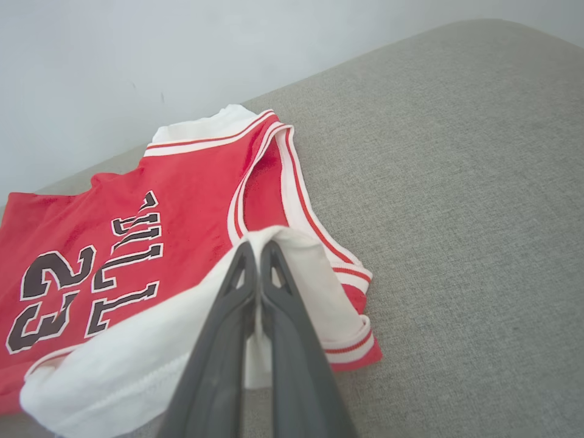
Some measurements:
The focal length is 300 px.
The distance between the lens and the point at (419, 305) is 167mm.
The point at (106, 221) appears at a camera distance of 278mm.
The distance from the camera to the point at (204, 236) comes out to 231mm.
